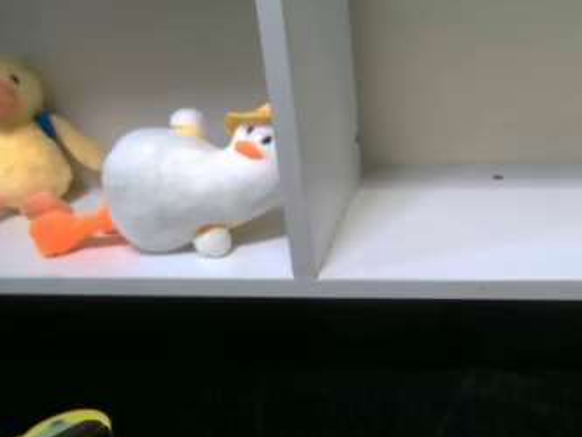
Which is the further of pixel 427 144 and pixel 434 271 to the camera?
pixel 427 144

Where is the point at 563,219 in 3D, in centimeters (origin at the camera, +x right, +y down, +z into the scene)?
(17.5, 0.0, 34.6)

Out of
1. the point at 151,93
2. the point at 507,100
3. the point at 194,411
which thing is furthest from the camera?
the point at 151,93

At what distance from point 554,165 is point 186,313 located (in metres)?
0.321

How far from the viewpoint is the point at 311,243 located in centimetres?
31.8

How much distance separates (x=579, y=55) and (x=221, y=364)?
340mm

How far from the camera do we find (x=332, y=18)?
1.243 feet

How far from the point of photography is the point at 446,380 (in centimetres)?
35.1

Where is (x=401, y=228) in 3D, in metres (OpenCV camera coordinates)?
(0.072, 0.006, 0.366)

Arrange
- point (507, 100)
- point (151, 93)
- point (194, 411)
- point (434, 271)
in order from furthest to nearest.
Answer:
point (151, 93) > point (507, 100) > point (194, 411) > point (434, 271)

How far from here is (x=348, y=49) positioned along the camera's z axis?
422 millimetres

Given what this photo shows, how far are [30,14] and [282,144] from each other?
0.901 ft

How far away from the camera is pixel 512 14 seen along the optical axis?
15.64 inches

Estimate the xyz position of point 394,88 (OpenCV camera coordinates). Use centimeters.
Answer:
(8.0, -10.0, 44.0)

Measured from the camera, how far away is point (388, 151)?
46.0 centimetres

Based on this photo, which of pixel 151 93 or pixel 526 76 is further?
pixel 151 93

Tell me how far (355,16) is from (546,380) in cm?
28.9

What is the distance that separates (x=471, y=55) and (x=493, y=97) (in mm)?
35

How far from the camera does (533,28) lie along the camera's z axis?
0.396 meters

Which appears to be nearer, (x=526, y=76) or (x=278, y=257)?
(x=278, y=257)

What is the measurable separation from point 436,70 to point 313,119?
0.487 ft

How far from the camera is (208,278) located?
330 mm

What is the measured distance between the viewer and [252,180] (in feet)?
1.127
